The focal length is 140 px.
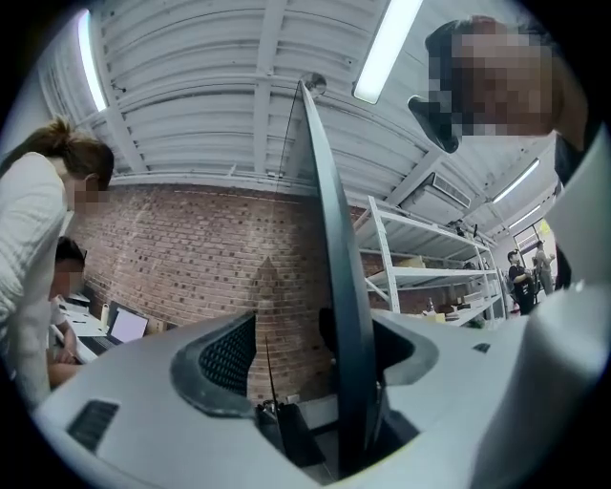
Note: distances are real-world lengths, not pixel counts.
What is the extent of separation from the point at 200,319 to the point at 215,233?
783 millimetres

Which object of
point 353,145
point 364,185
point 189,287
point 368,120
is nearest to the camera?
point 189,287

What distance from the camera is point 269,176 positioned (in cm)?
157.3

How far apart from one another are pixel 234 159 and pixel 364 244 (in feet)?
6.12

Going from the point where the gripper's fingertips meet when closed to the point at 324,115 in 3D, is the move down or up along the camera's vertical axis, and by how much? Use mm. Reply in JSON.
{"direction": "up", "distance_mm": 1324}

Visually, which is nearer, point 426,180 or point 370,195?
point 426,180

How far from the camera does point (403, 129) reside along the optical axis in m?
1.15

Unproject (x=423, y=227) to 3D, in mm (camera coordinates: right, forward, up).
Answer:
(993, 1023, 128)

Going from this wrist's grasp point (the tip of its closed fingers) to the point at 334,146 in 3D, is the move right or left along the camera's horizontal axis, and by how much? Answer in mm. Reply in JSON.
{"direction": "right", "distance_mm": 314}

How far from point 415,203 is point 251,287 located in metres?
2.33

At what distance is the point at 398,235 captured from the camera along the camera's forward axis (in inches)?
46.79

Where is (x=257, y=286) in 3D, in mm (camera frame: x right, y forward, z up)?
(-415, 1150, -366)

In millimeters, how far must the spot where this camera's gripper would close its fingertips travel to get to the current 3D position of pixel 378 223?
921

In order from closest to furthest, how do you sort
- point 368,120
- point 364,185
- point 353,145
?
point 368,120 < point 353,145 < point 364,185

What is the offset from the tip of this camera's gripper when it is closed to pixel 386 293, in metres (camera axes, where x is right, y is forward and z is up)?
(0.818, 1.226, -0.476)

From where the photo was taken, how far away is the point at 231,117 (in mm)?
1110

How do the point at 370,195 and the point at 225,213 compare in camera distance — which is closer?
the point at 225,213

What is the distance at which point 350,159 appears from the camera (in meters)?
1.58

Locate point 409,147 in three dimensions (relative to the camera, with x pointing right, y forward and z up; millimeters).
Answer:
(1236, 1326, 1151)

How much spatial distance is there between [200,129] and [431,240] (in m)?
2.83

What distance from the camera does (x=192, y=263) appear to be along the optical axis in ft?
3.56

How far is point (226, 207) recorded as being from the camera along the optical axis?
1408mm

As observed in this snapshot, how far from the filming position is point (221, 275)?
3.651 ft

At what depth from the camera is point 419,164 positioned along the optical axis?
57.72 inches

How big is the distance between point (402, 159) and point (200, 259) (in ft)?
8.28

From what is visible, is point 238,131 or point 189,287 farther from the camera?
point 238,131

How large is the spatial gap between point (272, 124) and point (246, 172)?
2.028 feet
